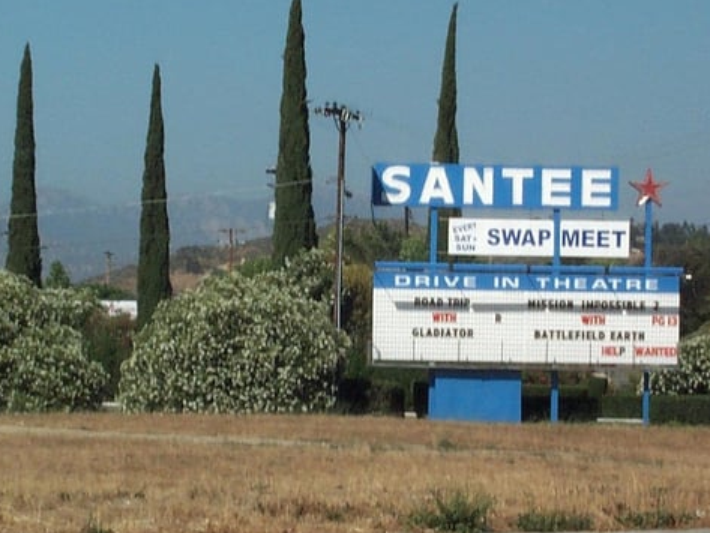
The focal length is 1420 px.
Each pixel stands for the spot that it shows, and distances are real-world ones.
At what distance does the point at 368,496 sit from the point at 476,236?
22755 millimetres

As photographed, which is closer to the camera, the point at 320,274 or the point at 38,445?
the point at 38,445

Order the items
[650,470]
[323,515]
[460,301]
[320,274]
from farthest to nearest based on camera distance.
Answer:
[320,274]
[460,301]
[650,470]
[323,515]

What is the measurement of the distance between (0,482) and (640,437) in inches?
637

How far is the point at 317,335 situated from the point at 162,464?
2138 centimetres

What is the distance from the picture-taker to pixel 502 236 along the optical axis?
3507 centimetres

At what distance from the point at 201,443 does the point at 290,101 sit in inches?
1286

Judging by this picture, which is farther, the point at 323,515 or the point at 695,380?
the point at 695,380

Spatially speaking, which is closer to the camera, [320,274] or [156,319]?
[156,319]

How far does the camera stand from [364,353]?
1811 inches

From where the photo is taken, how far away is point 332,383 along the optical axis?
3805 cm

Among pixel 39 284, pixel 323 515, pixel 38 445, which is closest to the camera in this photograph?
pixel 323 515

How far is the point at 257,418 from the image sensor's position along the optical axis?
99.7 ft

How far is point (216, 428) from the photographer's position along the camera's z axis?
85.9 ft

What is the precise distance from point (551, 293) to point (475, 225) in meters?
2.51

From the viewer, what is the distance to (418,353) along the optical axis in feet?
114

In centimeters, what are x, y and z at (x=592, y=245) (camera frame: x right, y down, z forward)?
(586, -52, 3497)

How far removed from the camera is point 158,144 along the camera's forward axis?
57956 millimetres

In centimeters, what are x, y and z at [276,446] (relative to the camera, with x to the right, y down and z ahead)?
(-114, 264, 2070)

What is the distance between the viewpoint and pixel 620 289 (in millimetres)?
34732

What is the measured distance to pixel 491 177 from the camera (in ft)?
115

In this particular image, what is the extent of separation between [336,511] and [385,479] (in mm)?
2381

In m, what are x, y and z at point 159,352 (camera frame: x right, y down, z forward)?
(-5.14, 2.26, 37.33)
